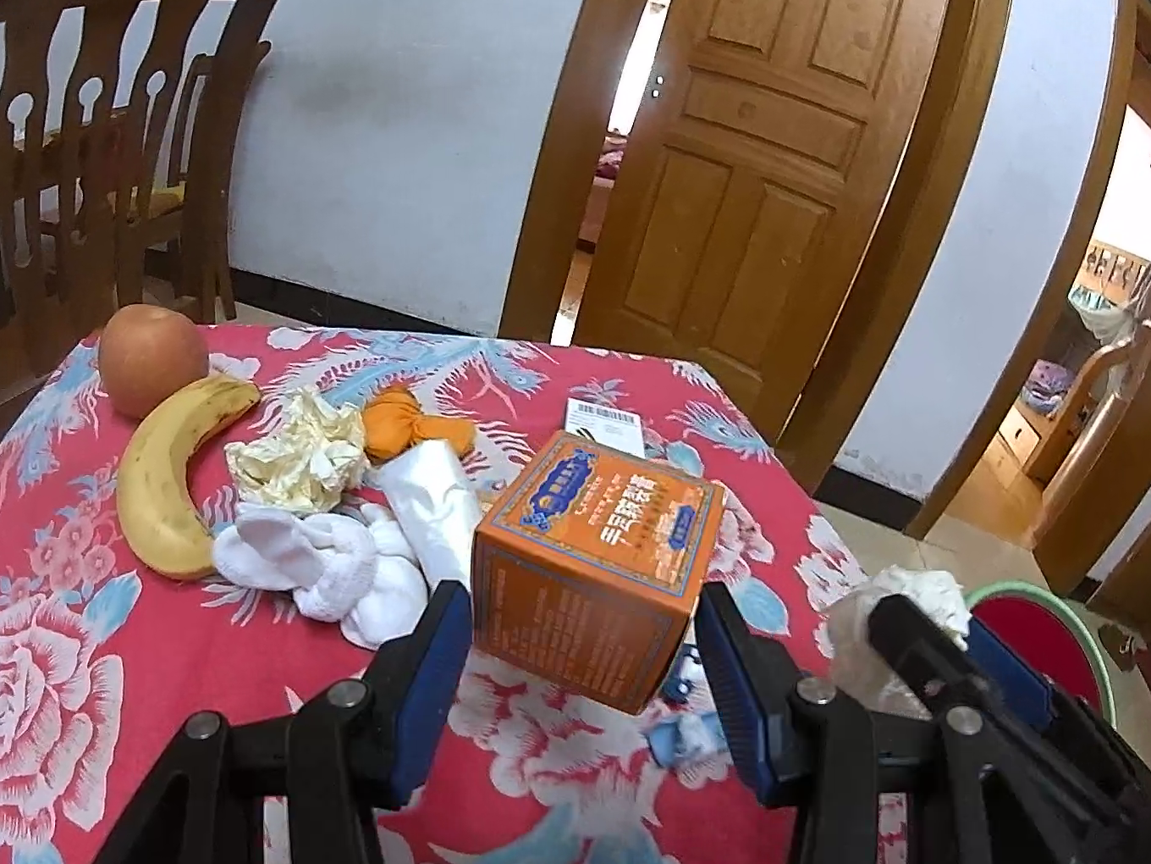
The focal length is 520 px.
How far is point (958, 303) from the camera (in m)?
1.032
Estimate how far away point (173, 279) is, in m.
1.363
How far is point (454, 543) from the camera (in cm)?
18.7
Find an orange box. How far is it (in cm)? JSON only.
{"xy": [595, 568], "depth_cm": 9.7}
